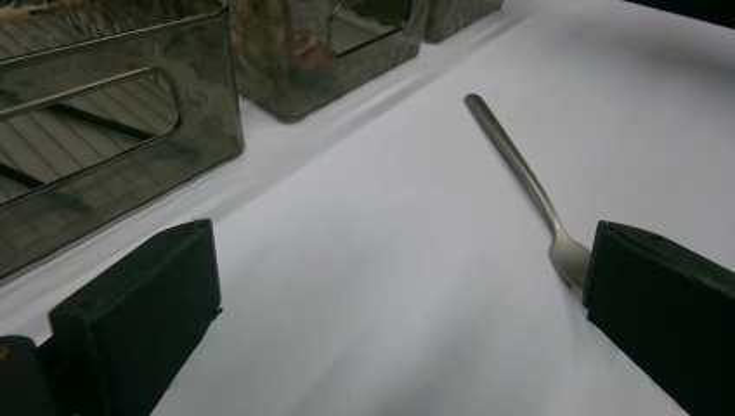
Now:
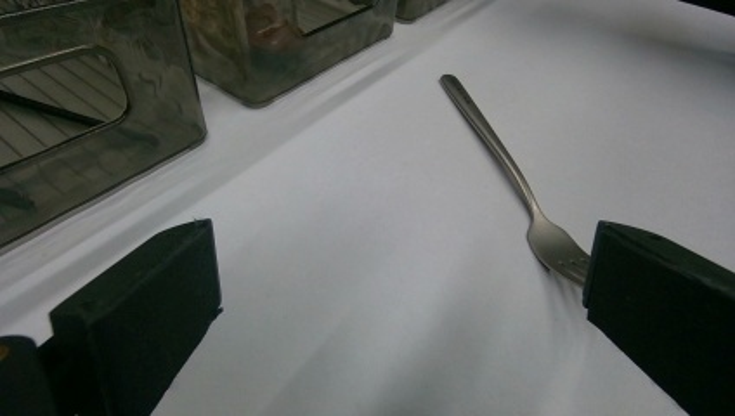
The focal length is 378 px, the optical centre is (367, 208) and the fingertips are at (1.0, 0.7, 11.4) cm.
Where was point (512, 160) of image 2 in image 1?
[535, 179]
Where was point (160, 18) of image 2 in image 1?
[210, 40]
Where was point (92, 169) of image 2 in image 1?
[142, 177]
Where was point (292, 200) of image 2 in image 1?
[322, 210]
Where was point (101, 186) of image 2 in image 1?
[149, 193]
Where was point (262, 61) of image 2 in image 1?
[297, 79]
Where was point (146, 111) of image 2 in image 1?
[192, 126]
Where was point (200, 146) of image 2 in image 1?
[238, 158]
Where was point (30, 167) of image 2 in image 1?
[89, 176]
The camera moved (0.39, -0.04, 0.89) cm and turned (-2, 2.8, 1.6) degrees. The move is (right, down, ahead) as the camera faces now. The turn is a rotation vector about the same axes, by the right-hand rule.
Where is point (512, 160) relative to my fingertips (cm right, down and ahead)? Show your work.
Match in image 1: (535, 179)
Lens distortion: small
Corrected for the turn = (535, 179) rotated by (2, -2.8, -1.6) degrees = (513, 162)
Shift in y = 162 - 160 = 2 px, too small to triangulate
Depth by eye ~ 20.9 cm
Right of the camera = (x - centre x) * depth / focal length = (512 - 367) * 20.9 / 378 = 8.0 cm
Down from the camera = (y - centre y) * depth / focal length = (160 - 208) * 20.9 / 378 = -2.7 cm
From the fingertips = (right, down, depth) - fingertips = (8.0, -2.7, 20.9) - (1.0, 0.7, 11.4) = (7.0, -3.4, 9.5) cm
Between the fingers? no
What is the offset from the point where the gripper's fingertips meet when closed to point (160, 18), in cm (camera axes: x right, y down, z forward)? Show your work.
Match in image 1: (210, 40)
Lens distortion: small
Corrected for the turn = (210, 40) rotated by (2, -2.8, -1.6) degrees = (180, 25)
Shift in x = 180 - 160 = 20 px
Pixels from centre = 180 - 367 = -187 px
Depth = (focal length * move right - pixels from centre * move ahead) / shift = (378 * 0.39 - (-187) * 0.89) / 20 = (147.42 - (-166.43)) / 20 = 313.85 / 20 = 15.7 cm
Right of the camera = (x - centre x) * depth / focal length = (160 - 367) * 15.7 / 378 = -8.6 cm
Down from the camera = (y - centre y) * depth / focal length = (18 - 208) * 15.7 / 378 = -7.9 cm
From the fingertips = (right, down, depth) - fingertips = (-8.6, -7.9, 15.7) - (1.0, 0.7, 11.4) = (-9.6, -8.6, 4.3) cm
Between the fingers? no
